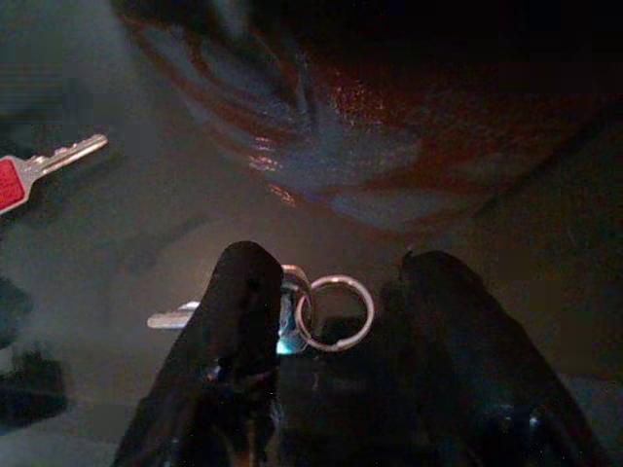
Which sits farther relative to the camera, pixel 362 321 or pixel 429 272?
pixel 362 321

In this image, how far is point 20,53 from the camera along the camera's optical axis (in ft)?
0.516

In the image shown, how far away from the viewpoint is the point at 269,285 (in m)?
0.084

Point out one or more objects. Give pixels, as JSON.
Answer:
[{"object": "key ring", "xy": [334, 312]}]

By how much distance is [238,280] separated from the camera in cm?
7.8

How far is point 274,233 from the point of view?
13.3 cm

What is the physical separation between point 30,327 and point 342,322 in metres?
0.106

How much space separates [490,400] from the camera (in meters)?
0.059

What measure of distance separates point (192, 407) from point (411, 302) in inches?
1.89

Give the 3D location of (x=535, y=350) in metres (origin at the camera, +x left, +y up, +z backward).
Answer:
(-0.037, -0.020, -0.063)

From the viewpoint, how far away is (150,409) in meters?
0.058

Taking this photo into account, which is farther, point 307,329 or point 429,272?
point 307,329

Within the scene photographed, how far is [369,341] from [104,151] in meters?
0.118

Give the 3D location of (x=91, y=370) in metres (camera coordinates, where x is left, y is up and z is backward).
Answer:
(0.070, -0.046, -0.127)

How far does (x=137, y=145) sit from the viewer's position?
0.485 ft

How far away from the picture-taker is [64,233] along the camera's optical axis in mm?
142

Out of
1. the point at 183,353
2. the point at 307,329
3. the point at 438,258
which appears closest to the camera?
the point at 183,353

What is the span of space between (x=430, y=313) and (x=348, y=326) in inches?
2.00
